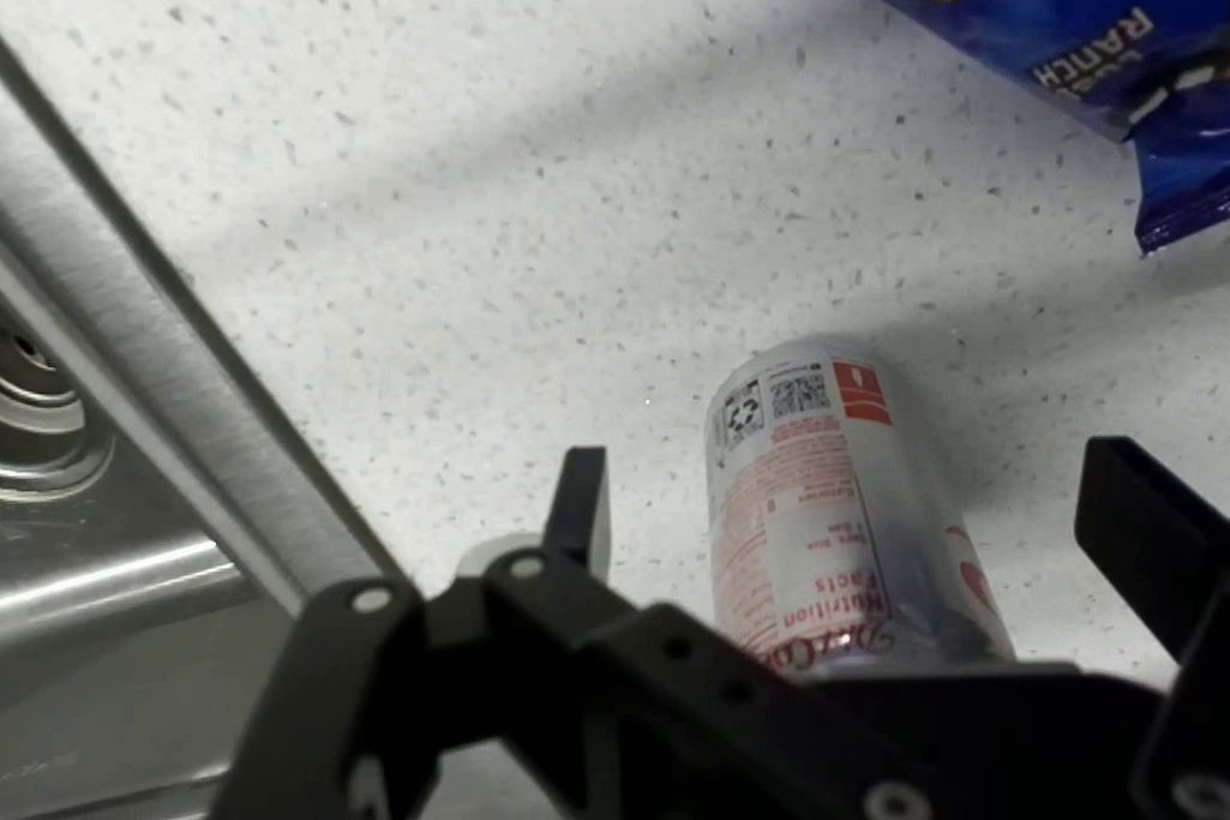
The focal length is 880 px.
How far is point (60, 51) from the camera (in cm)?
18.6
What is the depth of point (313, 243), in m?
0.211
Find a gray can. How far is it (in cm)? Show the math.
Pixel: (799, 497)
Edge pixels: (709, 515), (954, 499)
Span in pixels = √((954 − 709)² + (515 − 499)²) = 246 px
Real span ≈ 5.3 cm
Distance from the camera = focal length × real span / span in pixels = 880 × 5.3 / 246 = 19.0 cm
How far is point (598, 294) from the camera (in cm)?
21.9
